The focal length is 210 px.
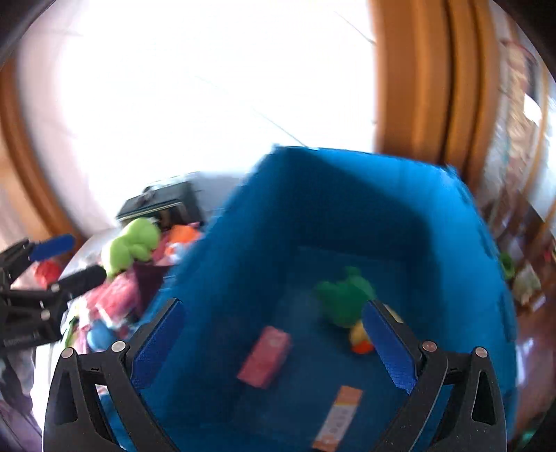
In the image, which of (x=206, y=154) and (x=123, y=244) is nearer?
(x=123, y=244)

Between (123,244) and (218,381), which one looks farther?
(123,244)

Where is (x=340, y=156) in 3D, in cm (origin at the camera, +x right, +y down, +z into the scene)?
(13.9, -17.7, 42.7)

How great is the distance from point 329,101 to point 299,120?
0.117 m

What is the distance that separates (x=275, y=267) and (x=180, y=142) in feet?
1.720

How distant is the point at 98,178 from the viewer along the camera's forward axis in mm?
662

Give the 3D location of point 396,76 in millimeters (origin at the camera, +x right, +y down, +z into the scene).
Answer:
(339, -452, 402)

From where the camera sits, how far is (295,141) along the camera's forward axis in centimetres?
65.3

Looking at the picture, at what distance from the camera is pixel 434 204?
14.77 inches

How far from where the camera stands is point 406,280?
1.581ft

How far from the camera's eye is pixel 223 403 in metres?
0.296

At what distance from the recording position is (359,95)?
0.533 m

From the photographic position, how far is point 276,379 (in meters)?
0.371

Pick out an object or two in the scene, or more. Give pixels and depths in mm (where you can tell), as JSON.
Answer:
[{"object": "blue bin", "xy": [347, 194]}, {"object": "slim orange-and-white box", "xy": [338, 417]}, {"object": "green-and-yellow plush duck", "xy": [343, 298], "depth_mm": 400}, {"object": "pink packet", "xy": [263, 356], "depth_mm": 357}]

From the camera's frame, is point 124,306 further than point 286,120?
No

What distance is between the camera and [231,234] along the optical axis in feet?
1.044

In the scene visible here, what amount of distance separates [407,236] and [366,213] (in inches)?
5.24

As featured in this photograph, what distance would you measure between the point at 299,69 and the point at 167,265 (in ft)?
2.194
